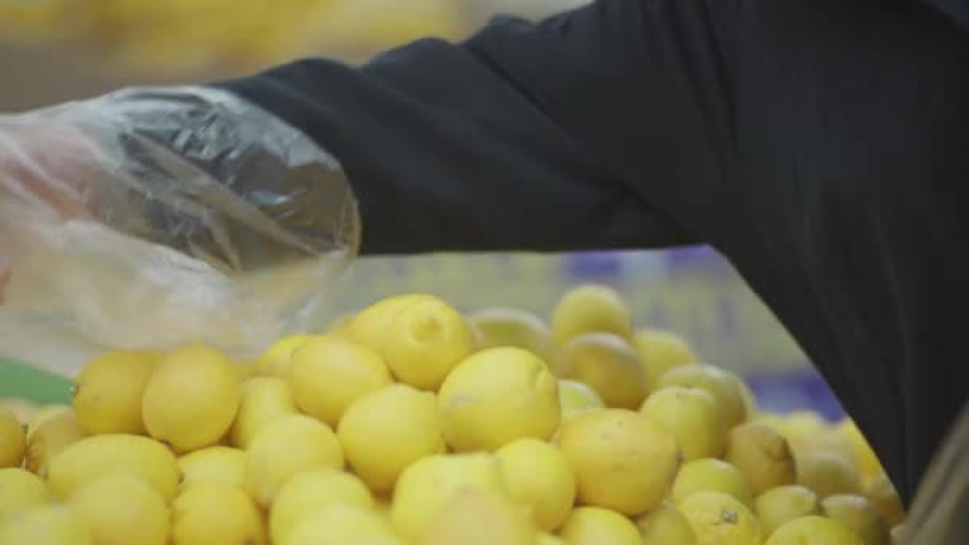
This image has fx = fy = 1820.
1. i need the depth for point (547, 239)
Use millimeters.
Roughly 1396 millimeters from the viewpoint.
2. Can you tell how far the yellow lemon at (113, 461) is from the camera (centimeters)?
Roughly 108.1 centimeters from the viewpoint.
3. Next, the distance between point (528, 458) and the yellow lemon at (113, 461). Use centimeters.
About 25.2 centimeters.
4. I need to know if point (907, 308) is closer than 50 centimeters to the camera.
no
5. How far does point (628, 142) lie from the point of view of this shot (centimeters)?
About 132.7 centimeters.
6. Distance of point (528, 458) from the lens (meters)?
It's about 1.020 meters away.
